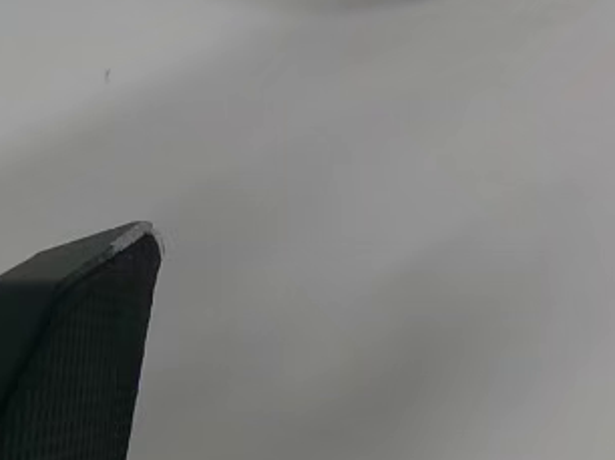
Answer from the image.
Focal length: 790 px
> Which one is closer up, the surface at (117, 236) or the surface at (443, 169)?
surface at (117, 236)
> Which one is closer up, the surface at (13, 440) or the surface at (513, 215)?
surface at (13, 440)
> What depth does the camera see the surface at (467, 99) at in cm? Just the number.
19
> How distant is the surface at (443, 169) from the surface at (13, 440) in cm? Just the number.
14
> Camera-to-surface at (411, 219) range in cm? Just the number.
18
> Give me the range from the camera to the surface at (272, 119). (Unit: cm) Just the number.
18
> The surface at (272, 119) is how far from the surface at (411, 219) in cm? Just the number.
4
